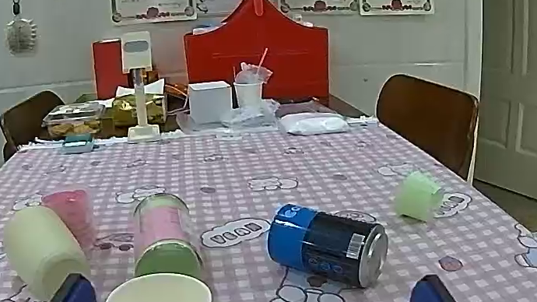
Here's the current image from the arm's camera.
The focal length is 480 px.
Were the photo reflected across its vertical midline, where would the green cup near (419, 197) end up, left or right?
left
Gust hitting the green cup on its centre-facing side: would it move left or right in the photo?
right
